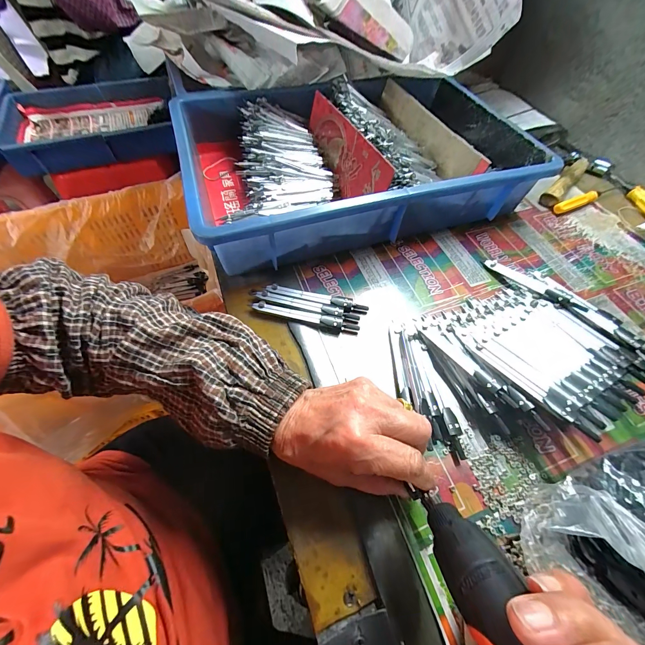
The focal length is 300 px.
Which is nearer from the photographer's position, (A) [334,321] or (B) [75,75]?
(A) [334,321]

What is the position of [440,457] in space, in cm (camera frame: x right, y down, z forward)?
(9.8, 11.2, 24.8)

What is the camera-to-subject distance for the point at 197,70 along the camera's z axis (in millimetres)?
423

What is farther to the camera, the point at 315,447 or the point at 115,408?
the point at 115,408

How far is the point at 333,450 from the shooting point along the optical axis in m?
0.183

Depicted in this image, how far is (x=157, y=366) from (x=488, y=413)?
0.273 metres

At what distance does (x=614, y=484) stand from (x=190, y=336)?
32.4 centimetres

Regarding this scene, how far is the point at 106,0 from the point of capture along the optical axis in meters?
0.806

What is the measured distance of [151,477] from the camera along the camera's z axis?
344 millimetres

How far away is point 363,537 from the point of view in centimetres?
21.7

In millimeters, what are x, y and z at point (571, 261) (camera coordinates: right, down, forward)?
(314, -76, 376)

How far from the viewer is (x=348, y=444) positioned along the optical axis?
175 mm

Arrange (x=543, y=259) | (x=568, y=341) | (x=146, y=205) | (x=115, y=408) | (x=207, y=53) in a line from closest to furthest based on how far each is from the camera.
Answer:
(x=568, y=341) → (x=543, y=259) → (x=207, y=53) → (x=115, y=408) → (x=146, y=205)

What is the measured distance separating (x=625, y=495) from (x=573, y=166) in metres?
0.477

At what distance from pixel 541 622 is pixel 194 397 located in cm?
22.1

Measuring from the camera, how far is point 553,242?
39.5cm

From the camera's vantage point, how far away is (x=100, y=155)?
71.4 cm

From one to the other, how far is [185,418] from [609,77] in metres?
0.718

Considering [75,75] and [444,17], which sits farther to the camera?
[75,75]

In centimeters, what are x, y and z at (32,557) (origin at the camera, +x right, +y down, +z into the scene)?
(-16.5, 13.4, 17.0)

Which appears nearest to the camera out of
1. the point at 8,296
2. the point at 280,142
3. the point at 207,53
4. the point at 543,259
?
the point at 8,296

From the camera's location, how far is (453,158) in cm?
37.5

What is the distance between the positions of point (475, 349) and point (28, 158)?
1.002 metres
